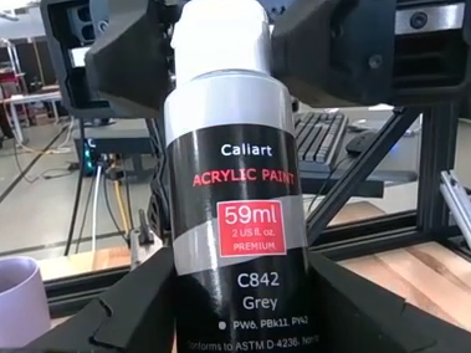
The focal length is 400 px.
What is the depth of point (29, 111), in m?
5.26
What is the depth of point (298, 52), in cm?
10.8
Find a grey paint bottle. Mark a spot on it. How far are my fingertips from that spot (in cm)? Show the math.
Where the fingertips would meet: pixel (239, 266), depth ≈ 11.0 cm
Grey paint bottle: pixel (246, 331), depth ≈ 8.3 cm
Ahead = object depth − fingertip depth = 8.3 − 11.0 = -2.7 cm
Right of the fingertips ≈ -0.1 cm
Down from the fingertips ≈ 0.9 cm
Distance = √(ahead² + right² + down²) = √((-2.7)² + (-0.1)² + 0.9²) = 2.8 cm
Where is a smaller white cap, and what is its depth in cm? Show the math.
Location: (221, 32)
Opposite edges: (171, 42), (269, 30)
Span in pixels = √((269 − 171)² + (42 − 30)²) = 99 px
Real span ≈ 2.6 cm
Distance = focal length × real span / span in pixels = 400 × 2.6 / 99 = 10.5 cm
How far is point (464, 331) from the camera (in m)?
0.06
